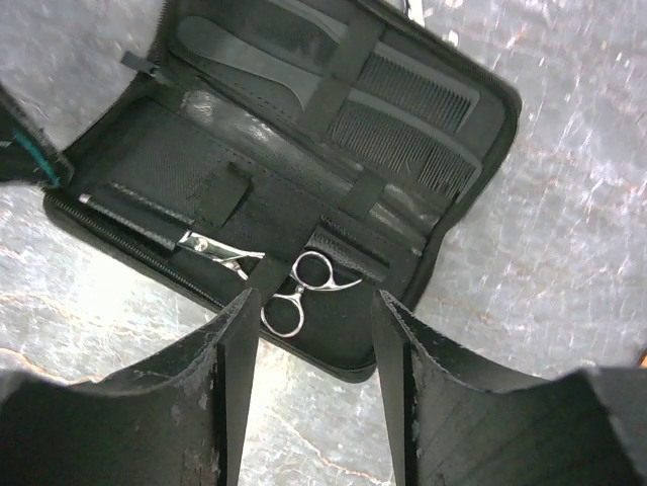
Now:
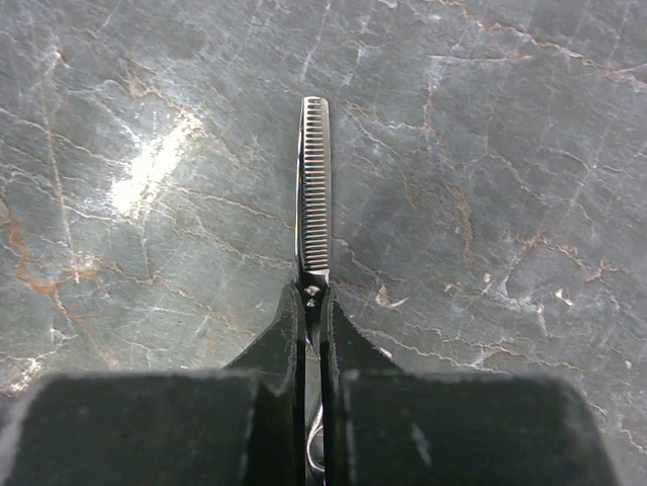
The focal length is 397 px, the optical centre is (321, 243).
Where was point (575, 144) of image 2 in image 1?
out of view
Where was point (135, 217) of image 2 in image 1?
out of view
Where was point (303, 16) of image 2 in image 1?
out of view
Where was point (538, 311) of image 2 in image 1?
[543, 8]
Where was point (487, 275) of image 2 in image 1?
out of view
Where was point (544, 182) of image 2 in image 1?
out of view
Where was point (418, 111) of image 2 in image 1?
out of view
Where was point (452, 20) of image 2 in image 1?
out of view
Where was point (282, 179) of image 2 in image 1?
out of view
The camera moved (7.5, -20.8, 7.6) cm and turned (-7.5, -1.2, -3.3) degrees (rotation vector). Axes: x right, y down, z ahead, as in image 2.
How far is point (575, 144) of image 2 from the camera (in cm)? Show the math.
Match in image 1: out of view, so can't triangulate
Depth by eye ≈ 14.6 cm
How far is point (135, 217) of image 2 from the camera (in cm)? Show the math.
Match in image 1: out of view, so can't triangulate
Depth by eye ≈ 14.5 cm
